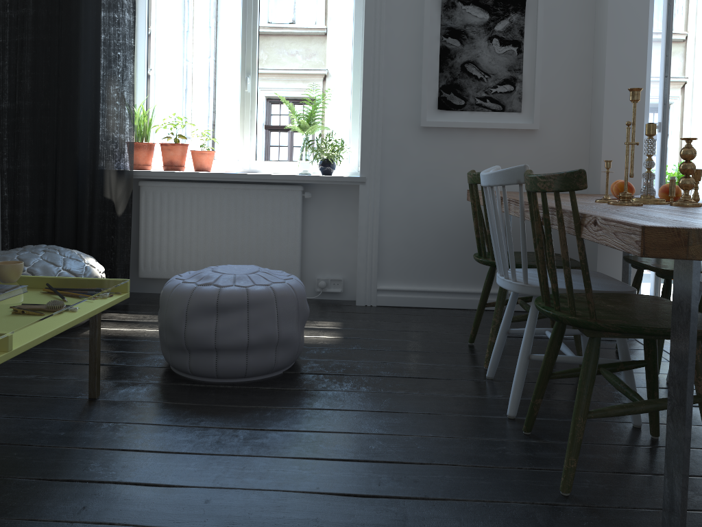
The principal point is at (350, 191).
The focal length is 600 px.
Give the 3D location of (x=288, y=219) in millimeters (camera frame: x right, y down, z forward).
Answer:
(-375, 172, 3651)

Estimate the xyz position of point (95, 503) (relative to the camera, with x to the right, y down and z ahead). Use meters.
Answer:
(-0.61, 0.74, 1.44)

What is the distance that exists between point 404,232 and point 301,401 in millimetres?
1652

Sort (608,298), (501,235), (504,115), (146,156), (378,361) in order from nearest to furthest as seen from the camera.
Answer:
(608,298), (501,235), (378,361), (504,115), (146,156)

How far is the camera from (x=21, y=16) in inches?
138

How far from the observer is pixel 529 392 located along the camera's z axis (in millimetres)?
2252

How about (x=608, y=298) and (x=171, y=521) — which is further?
(x=608, y=298)

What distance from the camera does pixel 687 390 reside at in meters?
1.27

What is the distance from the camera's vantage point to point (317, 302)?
3665 millimetres

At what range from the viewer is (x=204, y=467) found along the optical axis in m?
1.62

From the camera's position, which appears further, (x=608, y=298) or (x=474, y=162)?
(x=474, y=162)

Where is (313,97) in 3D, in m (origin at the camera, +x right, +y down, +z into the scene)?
(-0.25, -0.63, 4.08)

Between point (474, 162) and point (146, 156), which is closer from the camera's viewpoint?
point (474, 162)

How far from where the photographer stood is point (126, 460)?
1652 millimetres

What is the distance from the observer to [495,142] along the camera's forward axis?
357 centimetres

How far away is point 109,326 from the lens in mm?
2982

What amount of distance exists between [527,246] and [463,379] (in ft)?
4.65

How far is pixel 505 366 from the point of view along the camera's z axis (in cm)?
255

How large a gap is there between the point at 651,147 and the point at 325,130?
2.24 meters

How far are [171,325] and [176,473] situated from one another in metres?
0.75

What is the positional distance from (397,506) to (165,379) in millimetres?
1146

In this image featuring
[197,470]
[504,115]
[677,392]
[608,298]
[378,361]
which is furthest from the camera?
[504,115]

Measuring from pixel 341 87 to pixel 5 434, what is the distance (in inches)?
113
